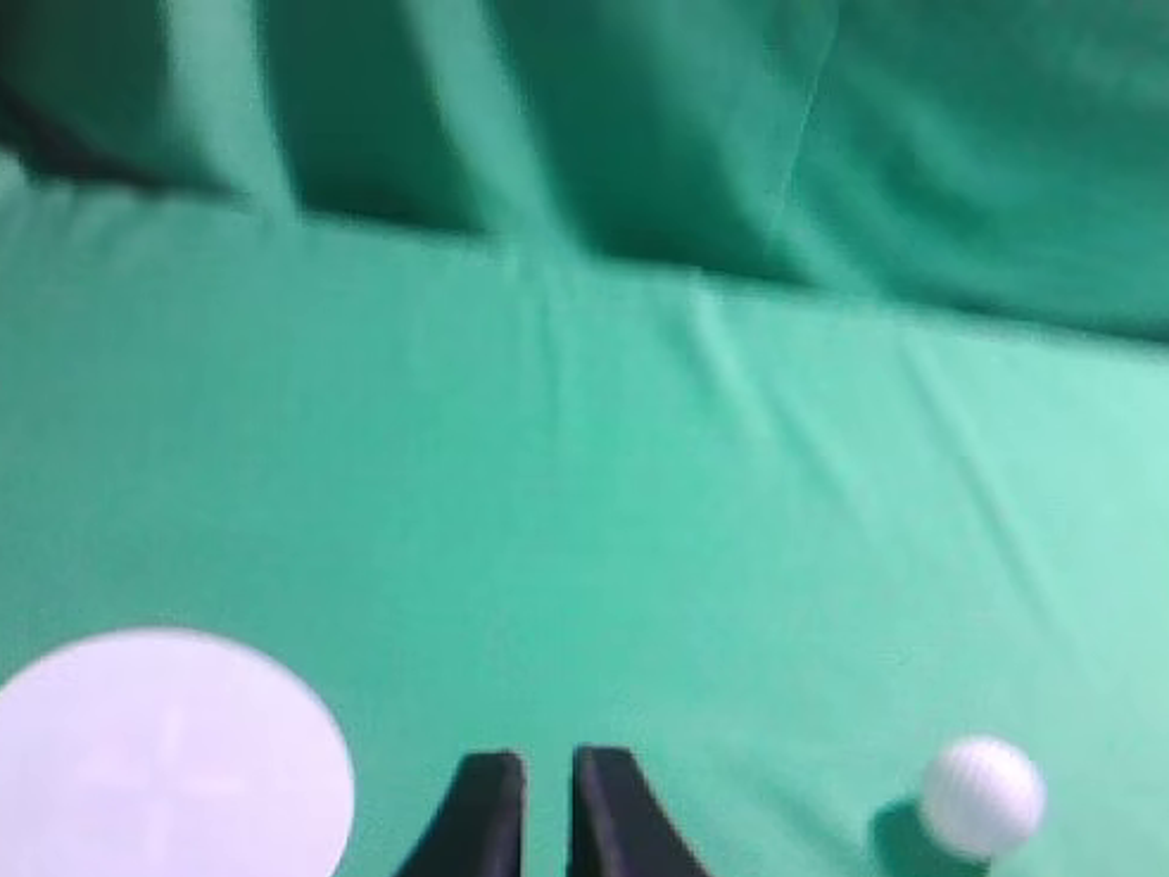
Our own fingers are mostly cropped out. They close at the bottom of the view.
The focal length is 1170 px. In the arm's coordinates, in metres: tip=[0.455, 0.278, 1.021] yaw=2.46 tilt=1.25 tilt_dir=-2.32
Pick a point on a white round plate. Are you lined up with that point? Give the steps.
White round plate: at (150, 795)
Going straight down, the gripper lands: below the picture
Gap right in the picture ≈ -0.079 m
Gap up in the picture ≈ 0.153 m
Picture right, in the arm's axes = (cos(yaw), sin(yaw)) = (cos(2.46), sin(2.46)) = (-0.777, 0.630)
Picture up, in the arm's axes = (-sin(yaw), cos(yaw)) = (-0.630, -0.777)
Move = gap right · picture right + gap up · picture up = -0.079 · (-0.777, 0.630) + 0.153 · (-0.630, -0.777) = (-0.035, -0.169) m
Target = tip + move = (0.455, 0.278) + (-0.035, -0.169) = (0.420, 0.109) m
Distance to move = √((-0.035)² + (-0.169)²) = 0.173 m
Lined up (within 0.02 m)? 0.173 ≥ 0.02, so no
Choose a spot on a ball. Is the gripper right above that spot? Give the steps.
Ball: at (987, 790)
Going straight down, the gripper lands: below the picture
Gap right in the picture ≈ 0.190 m
Gap up in the picture ≈ 0.176 m
Picture right, in the arm's axes = (cos(yaw), sin(yaw)) = (cos(2.46), sin(2.46)) = (-0.777, 0.630)
Picture up, in the arm's axes = (-sin(yaw), cos(yaw)) = (-0.630, -0.777)
Move = gap right · picture right + gap up · picture up = 0.190 · (-0.777, 0.630) + 0.176 · (-0.630, -0.777) = (-0.259, -0.017) m
Target = tip + move = (0.455, 0.278) + (-0.259, -0.017) = (0.196, 0.261) m
Distance to move = √((-0.259)² + (-0.017)²) = 0.260 m
Lined up (within 0.02 m)? 0.260 ≥ 0.02, so no
